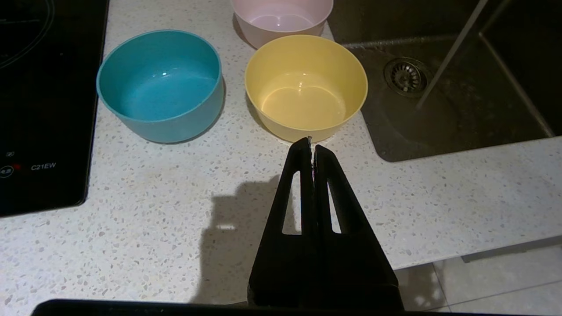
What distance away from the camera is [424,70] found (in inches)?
14.78

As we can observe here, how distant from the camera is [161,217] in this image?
0.899 ft

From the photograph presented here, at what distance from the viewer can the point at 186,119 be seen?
266mm

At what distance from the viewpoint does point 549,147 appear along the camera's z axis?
0.325 metres

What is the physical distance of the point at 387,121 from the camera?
33.6 cm

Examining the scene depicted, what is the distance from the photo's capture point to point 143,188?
11.24 inches

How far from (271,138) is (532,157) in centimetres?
29.1

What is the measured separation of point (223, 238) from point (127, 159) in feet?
0.434

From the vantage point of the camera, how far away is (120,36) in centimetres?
36.4

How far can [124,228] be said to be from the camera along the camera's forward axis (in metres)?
0.267

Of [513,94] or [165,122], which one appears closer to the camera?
[165,122]

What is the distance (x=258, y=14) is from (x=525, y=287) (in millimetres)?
1201

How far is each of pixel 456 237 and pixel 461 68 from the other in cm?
23.5

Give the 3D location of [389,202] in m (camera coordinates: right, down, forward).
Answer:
(0.108, 0.040, 0.291)

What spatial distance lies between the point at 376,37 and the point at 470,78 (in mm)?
133

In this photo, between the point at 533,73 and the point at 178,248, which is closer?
the point at 178,248

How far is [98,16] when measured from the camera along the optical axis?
372 mm

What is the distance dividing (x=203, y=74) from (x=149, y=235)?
18.5 centimetres

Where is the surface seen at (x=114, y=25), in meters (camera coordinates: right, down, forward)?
(-0.218, -0.179, 0.372)

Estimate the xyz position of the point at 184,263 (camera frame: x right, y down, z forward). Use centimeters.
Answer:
(-8.7, 9.0, 25.6)
